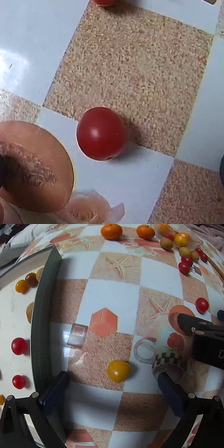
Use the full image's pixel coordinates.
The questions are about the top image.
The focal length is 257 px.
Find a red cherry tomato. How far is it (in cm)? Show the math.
Location: (102, 133)
Opposite edges: (93, 107), (110, 158)
Apparent span = √((110 − 93)² + (158 − 107)²) = 54 px
Actual span ≈ 2.2 cm
Distance from the camera = focal length × actual span ÷ apparent span = 257 × 2.2 ÷ 54 = 10.5 cm
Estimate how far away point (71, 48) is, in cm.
12.2
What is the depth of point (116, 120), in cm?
9.9
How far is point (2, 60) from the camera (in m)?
0.12
